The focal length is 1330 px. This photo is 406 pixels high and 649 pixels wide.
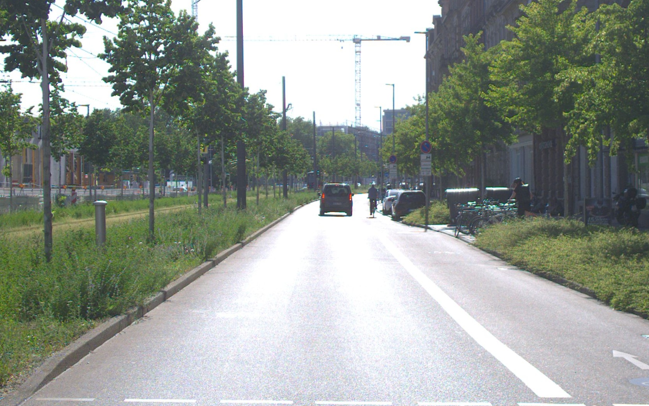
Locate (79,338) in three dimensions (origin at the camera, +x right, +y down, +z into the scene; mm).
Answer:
(-2308, 1259, 12579)

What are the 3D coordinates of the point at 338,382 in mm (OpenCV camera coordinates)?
(109, 1424, 10637)

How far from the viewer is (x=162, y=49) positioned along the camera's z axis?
25462 millimetres

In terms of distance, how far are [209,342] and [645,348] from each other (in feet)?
14.4

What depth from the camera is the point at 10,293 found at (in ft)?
42.7

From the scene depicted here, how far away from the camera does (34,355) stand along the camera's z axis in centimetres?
1130

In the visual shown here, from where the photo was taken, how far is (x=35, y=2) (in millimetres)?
16173

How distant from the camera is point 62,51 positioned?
16676 mm

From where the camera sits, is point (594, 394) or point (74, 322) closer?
point (594, 394)

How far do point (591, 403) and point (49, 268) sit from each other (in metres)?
7.84

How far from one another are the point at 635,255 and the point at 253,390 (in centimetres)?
1415

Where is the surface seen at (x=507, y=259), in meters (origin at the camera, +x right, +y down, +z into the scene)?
(4.19, 1.28, 30.41)

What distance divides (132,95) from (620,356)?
15.9 m

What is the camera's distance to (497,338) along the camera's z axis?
14.2 m

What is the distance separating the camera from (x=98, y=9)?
52.7ft

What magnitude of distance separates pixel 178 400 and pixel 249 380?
1.02 metres

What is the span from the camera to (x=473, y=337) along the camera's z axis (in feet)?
46.3

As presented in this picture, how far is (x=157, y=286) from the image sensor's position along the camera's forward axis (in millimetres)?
16080

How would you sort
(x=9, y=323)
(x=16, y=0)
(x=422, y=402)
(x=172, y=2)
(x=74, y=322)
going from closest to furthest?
1. (x=422, y=402)
2. (x=9, y=323)
3. (x=74, y=322)
4. (x=16, y=0)
5. (x=172, y=2)

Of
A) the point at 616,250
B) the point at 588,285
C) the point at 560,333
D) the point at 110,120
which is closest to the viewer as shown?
the point at 560,333

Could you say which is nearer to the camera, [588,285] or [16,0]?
[16,0]

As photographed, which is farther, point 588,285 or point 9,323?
point 588,285

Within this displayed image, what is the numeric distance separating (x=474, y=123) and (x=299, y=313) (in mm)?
41177
